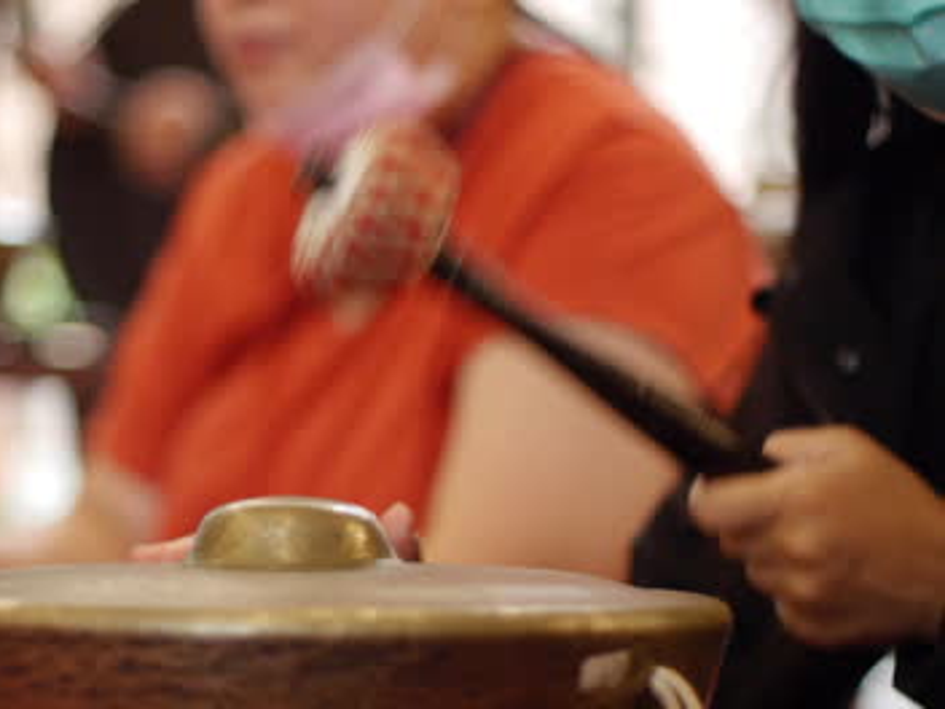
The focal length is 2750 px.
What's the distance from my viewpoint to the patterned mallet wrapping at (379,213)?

It's about 90.7 centimeters away.

